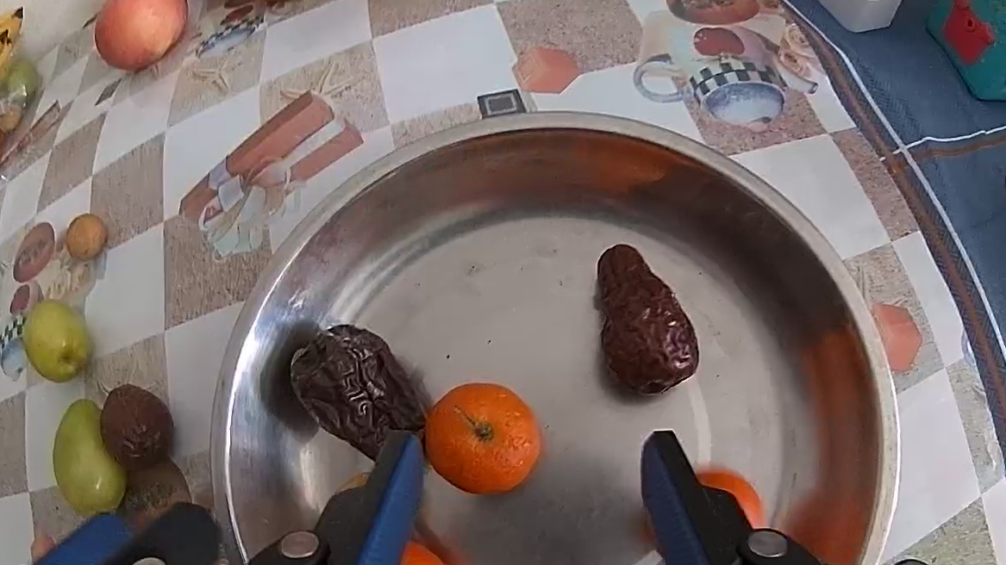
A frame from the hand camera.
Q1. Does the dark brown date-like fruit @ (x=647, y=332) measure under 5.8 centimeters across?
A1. Yes.

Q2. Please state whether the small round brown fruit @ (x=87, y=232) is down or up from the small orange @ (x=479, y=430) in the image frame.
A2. Up.

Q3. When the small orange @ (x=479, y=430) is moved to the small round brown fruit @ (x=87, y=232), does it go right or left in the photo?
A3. Left.

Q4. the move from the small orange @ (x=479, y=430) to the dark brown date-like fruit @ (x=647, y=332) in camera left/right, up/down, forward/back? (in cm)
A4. 5.0 centimeters to the right; 2.9 centimeters up; 0.3 centimeters forward.

